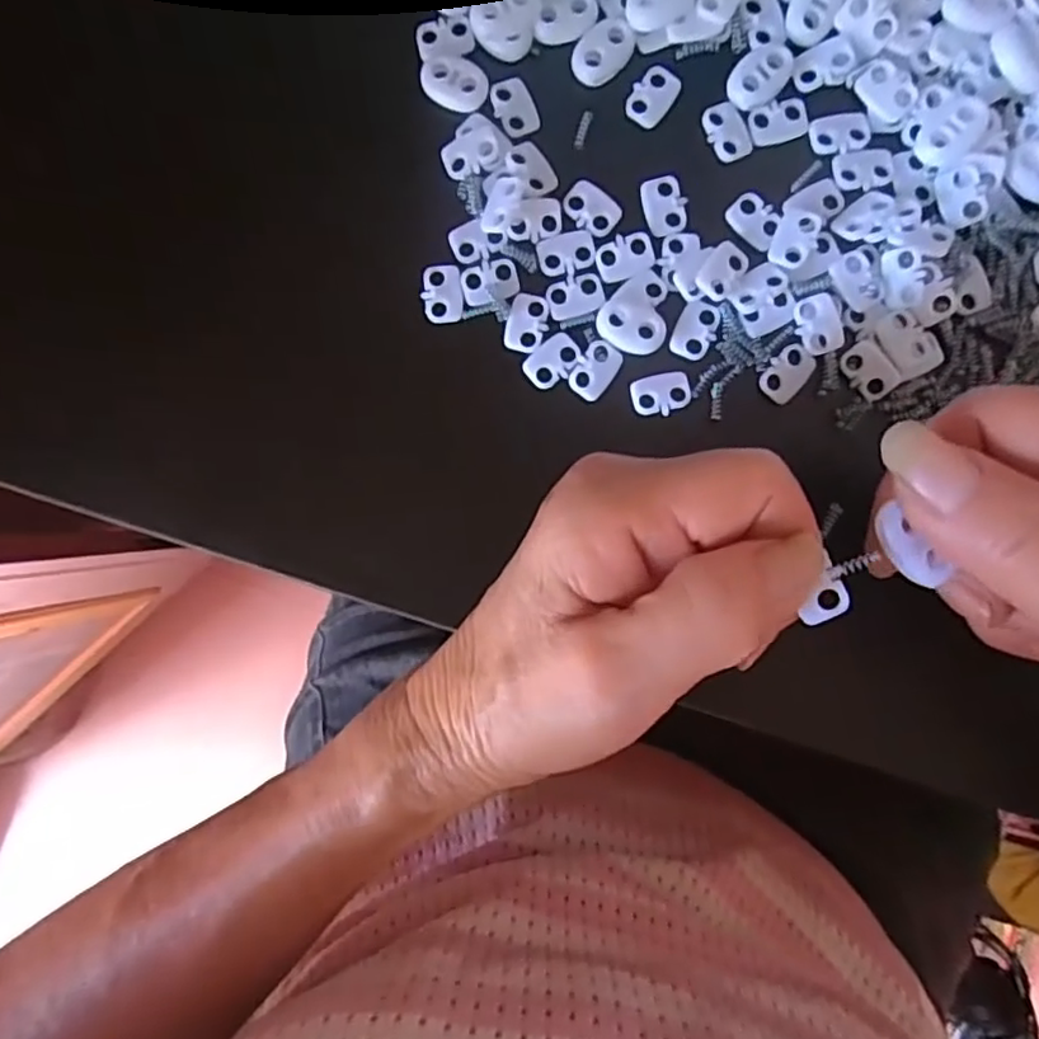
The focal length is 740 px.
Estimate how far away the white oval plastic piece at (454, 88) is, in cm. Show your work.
Edges: (420, 83), (488, 83)
Physical size ≈ 2.2 cm
Apparent size = 488 − 420 = 68 px
Distance = focal length × physical size / apparent size = 740 × 2.2 / 68 = 23.9 cm
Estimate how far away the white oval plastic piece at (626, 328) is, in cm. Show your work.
Edges: (596, 317), (665, 335)
Physical size ≈ 2.3 cm
Apparent size = √((665 − 596)² + (335 − 317)²) = 71 px
Distance = focal length × physical size / apparent size = 740 × 2.3 / 71 = 24.0 cm
